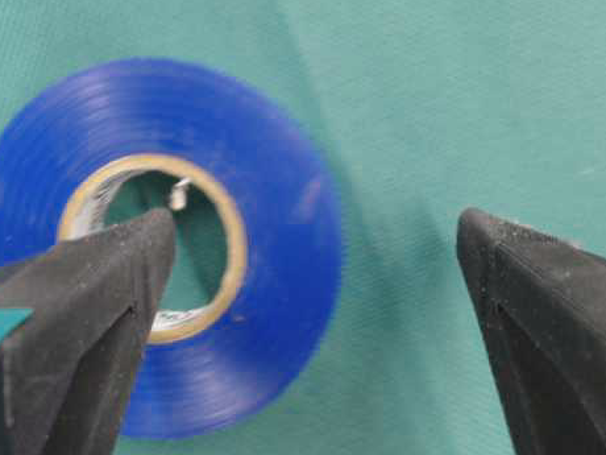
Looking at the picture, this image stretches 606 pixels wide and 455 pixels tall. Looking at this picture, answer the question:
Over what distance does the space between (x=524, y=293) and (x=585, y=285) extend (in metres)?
0.013

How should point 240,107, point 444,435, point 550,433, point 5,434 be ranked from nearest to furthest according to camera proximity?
1. point 5,434
2. point 550,433
3. point 240,107
4. point 444,435

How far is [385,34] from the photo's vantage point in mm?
173

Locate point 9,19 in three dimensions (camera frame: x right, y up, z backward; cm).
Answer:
(-6.3, 4.5, -17.9)

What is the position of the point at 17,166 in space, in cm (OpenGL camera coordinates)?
(-5.6, 1.2, -16.3)

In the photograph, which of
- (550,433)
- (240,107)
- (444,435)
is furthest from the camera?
(444,435)

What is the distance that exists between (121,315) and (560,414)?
0.234 feet

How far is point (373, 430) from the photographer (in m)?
0.180

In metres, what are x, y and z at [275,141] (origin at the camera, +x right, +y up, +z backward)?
(-0.005, 0.016, -0.158)

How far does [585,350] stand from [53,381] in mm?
68

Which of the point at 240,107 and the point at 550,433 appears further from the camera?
the point at 240,107

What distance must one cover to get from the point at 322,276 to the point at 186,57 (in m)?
0.056

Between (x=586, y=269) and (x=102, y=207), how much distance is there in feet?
0.325

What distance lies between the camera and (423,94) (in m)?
0.173

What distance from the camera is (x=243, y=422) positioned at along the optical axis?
0.597 feet

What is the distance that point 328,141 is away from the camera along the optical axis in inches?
6.91

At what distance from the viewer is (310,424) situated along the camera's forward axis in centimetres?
18.1

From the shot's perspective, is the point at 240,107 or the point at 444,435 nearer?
the point at 240,107

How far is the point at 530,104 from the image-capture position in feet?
0.564

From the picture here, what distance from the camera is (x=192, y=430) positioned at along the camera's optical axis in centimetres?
16.5

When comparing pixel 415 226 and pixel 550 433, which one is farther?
pixel 415 226

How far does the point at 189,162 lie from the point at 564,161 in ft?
0.250

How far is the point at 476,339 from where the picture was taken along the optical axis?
17.7 cm
